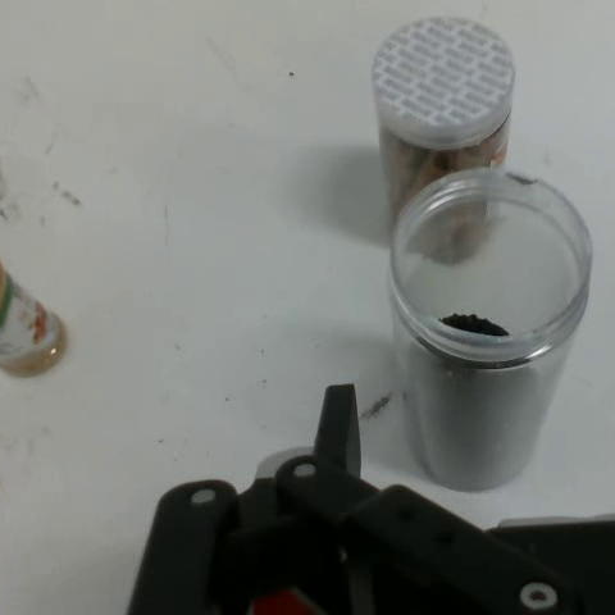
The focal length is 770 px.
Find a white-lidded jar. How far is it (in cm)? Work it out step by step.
Pixel: (443, 69)
Edge pixels: (378, 121), (512, 105)
Apparent size = √((512 − 378)² + (121 − 105)²) = 135 px
Real size ≈ 5.9 cm
Distance = focal length × real size / apparent size = 770 × 5.9 / 135 = 33.7 cm
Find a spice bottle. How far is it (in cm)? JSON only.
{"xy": [28, 336], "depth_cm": 39.0}
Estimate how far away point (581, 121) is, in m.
0.474
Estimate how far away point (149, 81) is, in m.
0.505
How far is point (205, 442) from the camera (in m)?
0.395
